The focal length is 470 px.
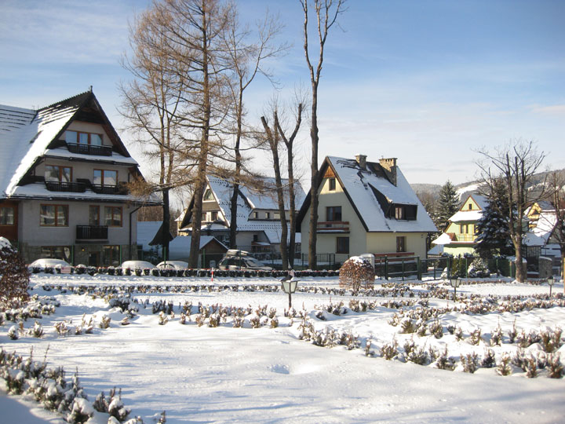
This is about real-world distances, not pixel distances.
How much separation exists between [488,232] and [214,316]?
36741mm

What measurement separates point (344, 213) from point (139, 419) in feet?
112

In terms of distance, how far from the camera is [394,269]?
116 feet

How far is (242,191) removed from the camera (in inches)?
1950

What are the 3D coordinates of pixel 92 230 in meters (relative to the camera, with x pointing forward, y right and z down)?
(29.75, -12.10, 1.17)

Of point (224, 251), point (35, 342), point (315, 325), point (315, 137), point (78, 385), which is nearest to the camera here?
point (78, 385)

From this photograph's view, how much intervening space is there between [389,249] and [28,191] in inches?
1043

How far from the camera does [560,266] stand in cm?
5056

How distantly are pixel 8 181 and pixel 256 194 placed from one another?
1506 cm

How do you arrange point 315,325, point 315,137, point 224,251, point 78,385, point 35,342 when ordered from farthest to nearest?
point 224,251 → point 315,137 → point 315,325 → point 35,342 → point 78,385

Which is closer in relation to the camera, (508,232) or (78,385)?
(78,385)

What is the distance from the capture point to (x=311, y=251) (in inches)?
1122

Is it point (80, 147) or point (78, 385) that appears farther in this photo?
point (80, 147)

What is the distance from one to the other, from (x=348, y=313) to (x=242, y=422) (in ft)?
25.5

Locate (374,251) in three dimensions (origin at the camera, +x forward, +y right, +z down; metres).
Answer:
(37.25, 7.34, 3.16)

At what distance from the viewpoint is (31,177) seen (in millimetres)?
27688

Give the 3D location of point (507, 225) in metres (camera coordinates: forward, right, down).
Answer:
(41.25, 19.83, 1.21)

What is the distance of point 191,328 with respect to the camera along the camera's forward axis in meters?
9.88

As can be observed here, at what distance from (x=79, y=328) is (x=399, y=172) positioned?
37.3 meters

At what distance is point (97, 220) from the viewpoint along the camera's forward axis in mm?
31000

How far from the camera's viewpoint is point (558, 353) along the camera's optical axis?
289 inches

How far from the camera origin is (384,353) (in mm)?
7645
